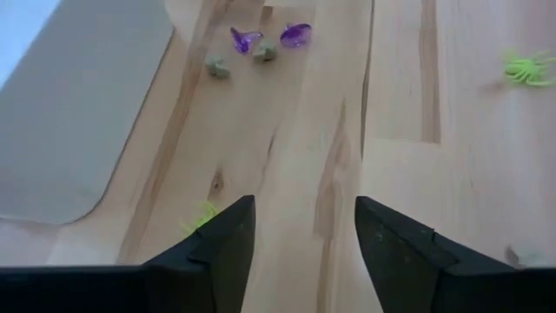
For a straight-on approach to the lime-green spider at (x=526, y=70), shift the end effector 142 mm right and 48 mm up.
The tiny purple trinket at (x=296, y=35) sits 209 mm from the camera.
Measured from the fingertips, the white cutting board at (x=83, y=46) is 143 mm away.
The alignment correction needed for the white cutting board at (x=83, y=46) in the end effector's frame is 114 mm left and 61 mm up.
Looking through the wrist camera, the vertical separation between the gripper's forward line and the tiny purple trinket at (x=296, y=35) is 71 mm up.
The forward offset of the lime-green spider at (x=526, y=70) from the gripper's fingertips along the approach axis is 85 mm.
